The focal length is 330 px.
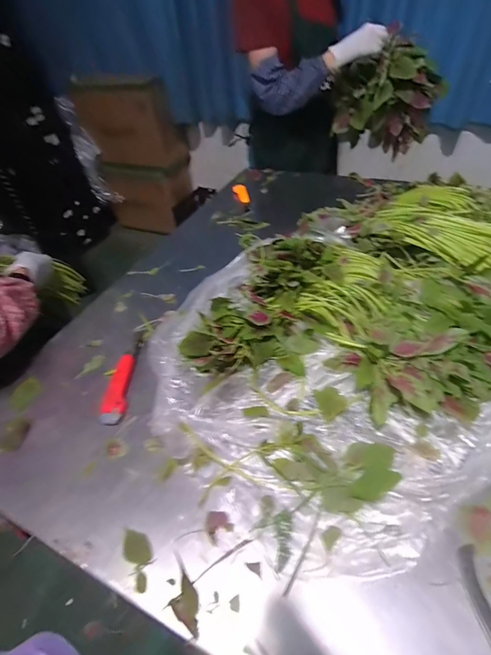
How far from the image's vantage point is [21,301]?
2.008 ft

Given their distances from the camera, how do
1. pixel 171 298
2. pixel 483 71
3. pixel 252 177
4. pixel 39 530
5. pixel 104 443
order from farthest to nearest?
1. pixel 483 71
2. pixel 252 177
3. pixel 171 298
4. pixel 104 443
5. pixel 39 530

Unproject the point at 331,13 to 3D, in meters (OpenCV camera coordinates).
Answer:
(0.247, -0.903, 0.945)

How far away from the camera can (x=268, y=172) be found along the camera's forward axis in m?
1.161

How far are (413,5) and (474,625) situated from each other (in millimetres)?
1910

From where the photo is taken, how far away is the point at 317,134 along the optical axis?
1.126 metres

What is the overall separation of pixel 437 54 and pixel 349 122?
71.6cm

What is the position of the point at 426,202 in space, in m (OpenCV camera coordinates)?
(0.455, -0.316, 0.828)

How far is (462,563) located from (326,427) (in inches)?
8.44

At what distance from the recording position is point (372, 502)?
0.415m

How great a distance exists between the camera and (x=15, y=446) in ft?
1.767

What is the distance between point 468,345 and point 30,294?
2.570 ft

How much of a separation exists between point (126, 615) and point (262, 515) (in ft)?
2.853

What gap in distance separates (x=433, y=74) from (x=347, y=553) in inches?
47.67

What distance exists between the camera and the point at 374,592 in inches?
14.56

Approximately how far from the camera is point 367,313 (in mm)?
635

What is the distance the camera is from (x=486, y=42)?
124.9cm

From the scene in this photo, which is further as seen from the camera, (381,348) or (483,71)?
(483,71)

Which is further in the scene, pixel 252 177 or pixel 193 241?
pixel 252 177

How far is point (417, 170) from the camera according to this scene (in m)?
1.667

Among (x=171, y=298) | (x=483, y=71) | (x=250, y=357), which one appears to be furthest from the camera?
(x=483, y=71)

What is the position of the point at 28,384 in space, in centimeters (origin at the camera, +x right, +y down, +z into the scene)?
(-39.8, 10.4, 60.3)

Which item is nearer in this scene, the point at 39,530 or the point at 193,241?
the point at 39,530
